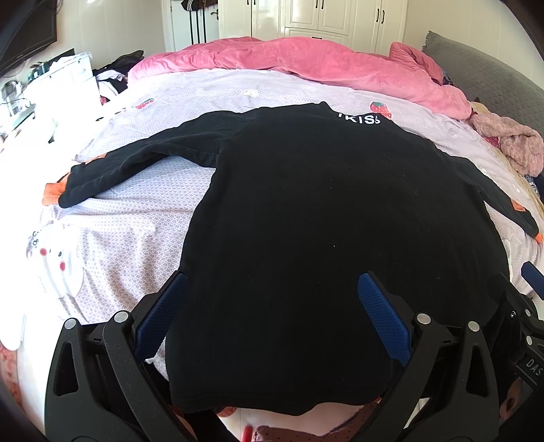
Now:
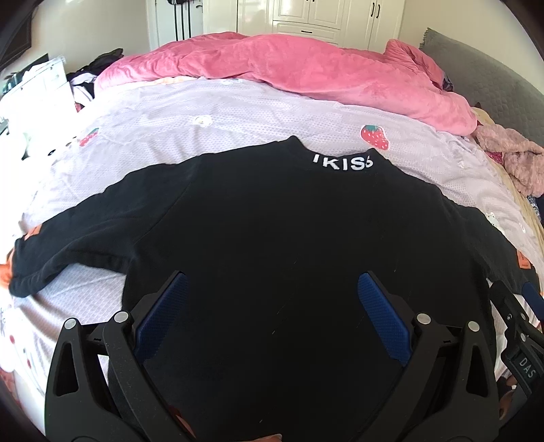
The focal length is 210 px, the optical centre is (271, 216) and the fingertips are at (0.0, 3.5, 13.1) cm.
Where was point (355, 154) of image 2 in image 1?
[367, 114]
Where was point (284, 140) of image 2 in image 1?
[317, 103]
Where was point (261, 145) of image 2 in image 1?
[302, 104]
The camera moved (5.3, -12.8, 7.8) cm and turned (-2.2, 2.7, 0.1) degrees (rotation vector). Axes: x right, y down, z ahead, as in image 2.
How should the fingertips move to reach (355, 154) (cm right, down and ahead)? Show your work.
In image 1: (367, 114)
Lens distortion: too large to triangulate
Depth by eye ≈ 27.2 cm
Right of the camera ≈ 11.8 cm
Down from the camera ≈ -8.8 cm
Offset = (right, down, depth) - fingertips = (11.8, -8.8, 27.2) - (0.0, 3.5, 13.1) = (11.8, -12.3, 14.1) cm
If I closed now, would that point be between the fingertips? no
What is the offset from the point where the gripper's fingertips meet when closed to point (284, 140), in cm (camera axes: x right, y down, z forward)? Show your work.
In image 1: (317, 103)
Lens distortion: too large to triangulate
Depth by eye ≈ 27.7 cm
Right of the camera ≈ 1.7 cm
Down from the camera ≈ -10.6 cm
Offset = (right, down, depth) - fingertips = (1.7, -10.6, 27.7) - (0.0, 3.5, 13.1) = (1.7, -14.1, 14.6) cm
If I closed now, would that point be between the fingertips? no
